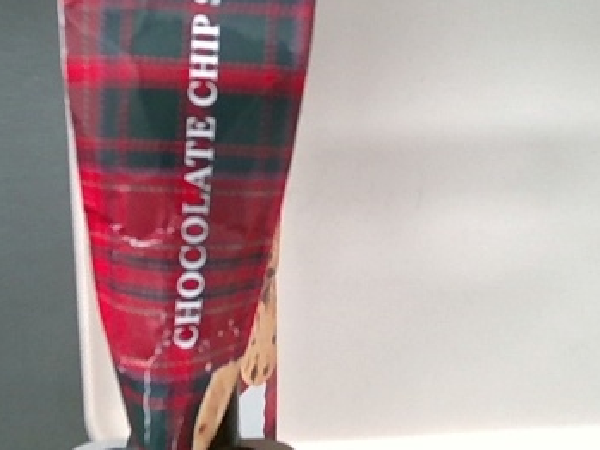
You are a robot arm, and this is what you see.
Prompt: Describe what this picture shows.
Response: A shiny red and dark green tartan packet with white lettering and cookie pictures is seen up close at the gripper, against a plain pale surface with a dark grey area on the left.

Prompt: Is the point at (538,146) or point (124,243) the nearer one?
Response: Point (124,243).

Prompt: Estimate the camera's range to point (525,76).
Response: 29.4 cm.

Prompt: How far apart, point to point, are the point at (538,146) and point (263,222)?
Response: 22.9 cm.

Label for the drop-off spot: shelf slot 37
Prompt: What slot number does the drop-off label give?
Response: Slot 37

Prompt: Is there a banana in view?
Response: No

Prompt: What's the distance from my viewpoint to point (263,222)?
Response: 10.4 cm.

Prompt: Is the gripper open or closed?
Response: Can't tell; its fingers are mostly hidden

